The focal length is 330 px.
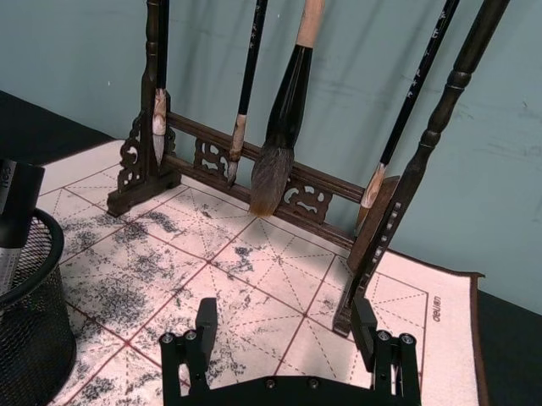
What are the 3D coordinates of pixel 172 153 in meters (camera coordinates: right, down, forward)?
(-0.104, -0.054, 0.359)

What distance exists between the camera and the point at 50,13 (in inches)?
18.17

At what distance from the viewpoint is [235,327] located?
260 mm

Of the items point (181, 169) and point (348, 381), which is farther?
point (181, 169)

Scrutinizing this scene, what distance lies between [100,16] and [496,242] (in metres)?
0.547

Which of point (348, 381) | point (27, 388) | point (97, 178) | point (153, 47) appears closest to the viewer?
point (27, 388)

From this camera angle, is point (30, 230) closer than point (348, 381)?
Yes

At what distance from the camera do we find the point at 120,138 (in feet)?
1.642

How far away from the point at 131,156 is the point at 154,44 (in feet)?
0.356

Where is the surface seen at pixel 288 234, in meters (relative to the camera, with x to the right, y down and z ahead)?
(0.022, 0.036, 0.376)

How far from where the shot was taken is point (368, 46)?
1.060 ft

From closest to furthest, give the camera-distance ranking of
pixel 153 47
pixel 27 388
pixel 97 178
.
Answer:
pixel 27 388 < pixel 153 47 < pixel 97 178

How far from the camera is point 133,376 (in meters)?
0.215

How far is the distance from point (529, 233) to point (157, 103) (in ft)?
1.250

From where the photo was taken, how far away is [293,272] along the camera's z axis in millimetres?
326

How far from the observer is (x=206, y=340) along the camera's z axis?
5.43 inches

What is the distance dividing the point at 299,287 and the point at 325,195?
3.56 inches

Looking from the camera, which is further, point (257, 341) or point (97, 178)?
point (97, 178)

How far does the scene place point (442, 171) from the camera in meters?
0.342

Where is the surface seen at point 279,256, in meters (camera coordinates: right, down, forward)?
(0.010, 0.055, 0.342)

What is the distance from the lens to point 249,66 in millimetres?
256

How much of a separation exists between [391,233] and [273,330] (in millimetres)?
121

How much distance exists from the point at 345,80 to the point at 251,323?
0.835ft
